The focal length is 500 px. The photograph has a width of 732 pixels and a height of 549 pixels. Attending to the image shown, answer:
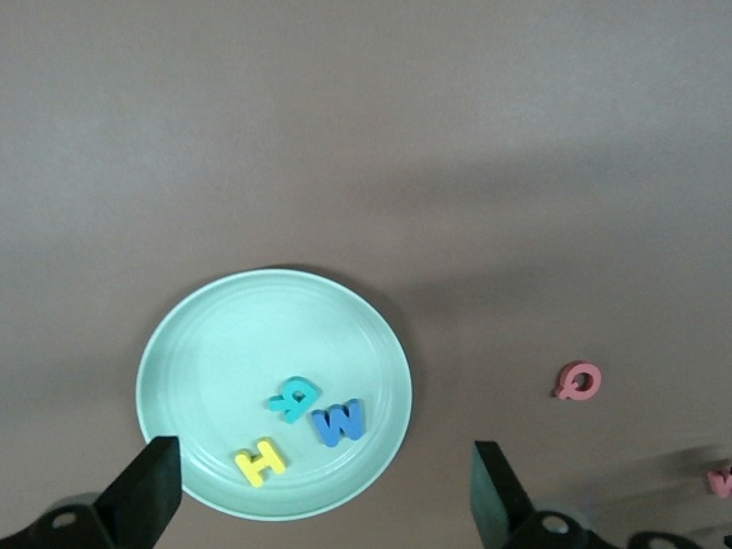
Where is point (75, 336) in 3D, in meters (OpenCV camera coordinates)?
(-0.214, 0.046, 0.357)

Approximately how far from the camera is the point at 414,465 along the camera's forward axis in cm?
41.4

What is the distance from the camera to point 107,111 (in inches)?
12.91

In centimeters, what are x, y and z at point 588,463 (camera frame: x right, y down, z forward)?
(19.6, 16.6, 43.4)

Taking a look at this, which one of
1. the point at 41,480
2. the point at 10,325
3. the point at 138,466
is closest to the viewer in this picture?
the point at 138,466

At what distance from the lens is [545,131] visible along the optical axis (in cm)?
36.7

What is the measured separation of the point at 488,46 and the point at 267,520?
38.6 cm

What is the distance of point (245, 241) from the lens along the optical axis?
0.358 meters

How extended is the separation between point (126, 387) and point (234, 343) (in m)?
0.090

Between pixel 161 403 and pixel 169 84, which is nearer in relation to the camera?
pixel 169 84

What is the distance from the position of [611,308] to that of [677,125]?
0.490 ft

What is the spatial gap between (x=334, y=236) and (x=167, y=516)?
0.811 feet

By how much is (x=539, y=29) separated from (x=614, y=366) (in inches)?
10.76

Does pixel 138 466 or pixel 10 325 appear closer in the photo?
pixel 138 466

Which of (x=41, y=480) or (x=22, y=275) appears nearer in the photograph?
(x=22, y=275)

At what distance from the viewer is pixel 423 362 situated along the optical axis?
39.5cm

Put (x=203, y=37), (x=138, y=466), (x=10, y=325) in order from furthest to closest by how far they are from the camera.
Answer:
(x=10, y=325)
(x=203, y=37)
(x=138, y=466)

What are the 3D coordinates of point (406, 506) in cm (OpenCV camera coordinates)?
(3.5, 19.9, 42.1)

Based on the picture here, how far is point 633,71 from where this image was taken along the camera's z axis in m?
0.366

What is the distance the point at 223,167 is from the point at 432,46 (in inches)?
6.64

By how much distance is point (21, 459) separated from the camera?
1.219ft

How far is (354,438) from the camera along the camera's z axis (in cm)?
38.7

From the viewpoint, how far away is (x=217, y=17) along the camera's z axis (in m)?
0.324
